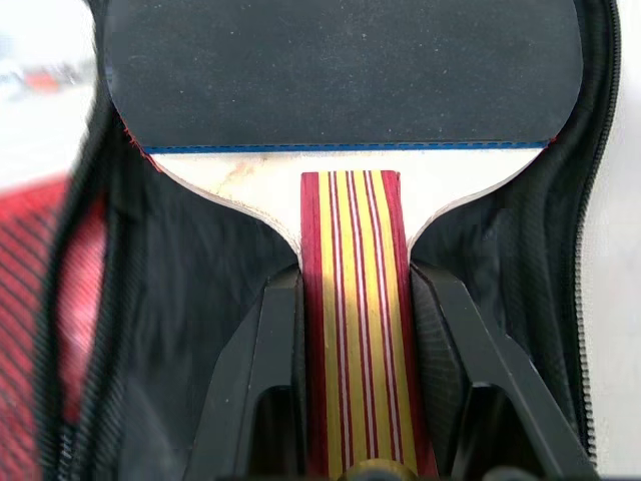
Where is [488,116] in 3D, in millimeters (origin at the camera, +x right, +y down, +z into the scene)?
(48, -35, 111)

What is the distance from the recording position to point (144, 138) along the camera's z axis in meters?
0.11

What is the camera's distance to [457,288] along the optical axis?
7.5 centimetres

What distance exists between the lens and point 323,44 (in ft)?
0.37

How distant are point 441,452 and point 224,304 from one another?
0.252 feet

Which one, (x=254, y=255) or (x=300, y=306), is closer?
(x=300, y=306)

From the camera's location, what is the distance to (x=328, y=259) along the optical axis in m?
0.09

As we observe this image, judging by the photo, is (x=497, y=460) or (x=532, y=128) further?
(x=532, y=128)

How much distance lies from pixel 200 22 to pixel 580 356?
14.7 cm

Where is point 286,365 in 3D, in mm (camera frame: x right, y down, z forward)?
(-5, 19, 60)

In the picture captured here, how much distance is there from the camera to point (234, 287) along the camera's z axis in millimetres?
125

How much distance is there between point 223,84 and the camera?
0.359ft

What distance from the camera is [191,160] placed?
0.344 ft

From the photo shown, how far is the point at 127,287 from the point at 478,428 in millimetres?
109

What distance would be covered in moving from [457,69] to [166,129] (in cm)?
8.4

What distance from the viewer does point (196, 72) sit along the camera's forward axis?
11.0cm

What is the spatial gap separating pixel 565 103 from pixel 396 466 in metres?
0.11

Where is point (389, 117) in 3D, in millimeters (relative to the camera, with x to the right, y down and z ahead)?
(20, -34, 109)

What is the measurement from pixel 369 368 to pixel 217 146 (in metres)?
0.07

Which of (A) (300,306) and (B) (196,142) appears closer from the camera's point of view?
(A) (300,306)

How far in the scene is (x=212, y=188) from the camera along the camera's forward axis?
0.10 meters
